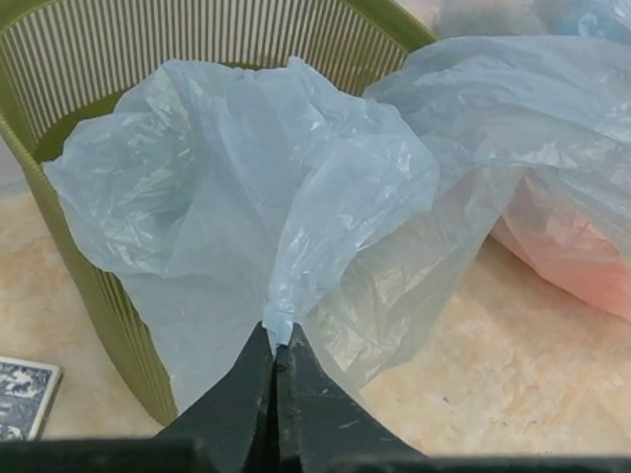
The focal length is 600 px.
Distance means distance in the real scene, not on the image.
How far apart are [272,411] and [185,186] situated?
0.175 meters

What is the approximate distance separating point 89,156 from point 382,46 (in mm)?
221

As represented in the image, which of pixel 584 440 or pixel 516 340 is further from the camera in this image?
pixel 516 340

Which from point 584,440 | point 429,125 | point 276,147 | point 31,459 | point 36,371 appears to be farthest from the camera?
point 584,440

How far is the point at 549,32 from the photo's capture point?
534 mm

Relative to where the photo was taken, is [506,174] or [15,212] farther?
[15,212]

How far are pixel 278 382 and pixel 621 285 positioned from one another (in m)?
0.524

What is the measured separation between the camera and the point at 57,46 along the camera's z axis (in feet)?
1.281

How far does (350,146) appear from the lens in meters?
0.183

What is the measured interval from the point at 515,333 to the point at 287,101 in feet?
1.551

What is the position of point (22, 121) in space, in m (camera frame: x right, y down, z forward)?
(-0.191, -0.075, 0.381)

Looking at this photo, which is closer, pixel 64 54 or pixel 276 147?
pixel 276 147

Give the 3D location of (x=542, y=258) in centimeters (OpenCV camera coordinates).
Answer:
(20.9, 2.1, 56.5)

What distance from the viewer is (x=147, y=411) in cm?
49.7

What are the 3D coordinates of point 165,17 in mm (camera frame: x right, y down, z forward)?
(-110, -160, 437)

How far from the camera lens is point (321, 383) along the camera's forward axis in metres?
0.102

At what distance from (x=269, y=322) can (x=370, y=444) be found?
0.103 m

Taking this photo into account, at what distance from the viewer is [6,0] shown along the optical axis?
1.134ft

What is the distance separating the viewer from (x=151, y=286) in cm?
22.1

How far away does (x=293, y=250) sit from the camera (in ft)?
0.492

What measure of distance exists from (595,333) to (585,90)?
452 mm

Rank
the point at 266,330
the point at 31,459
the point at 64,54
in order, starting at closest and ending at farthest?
the point at 31,459
the point at 266,330
the point at 64,54

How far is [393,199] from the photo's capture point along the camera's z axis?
0.579 ft
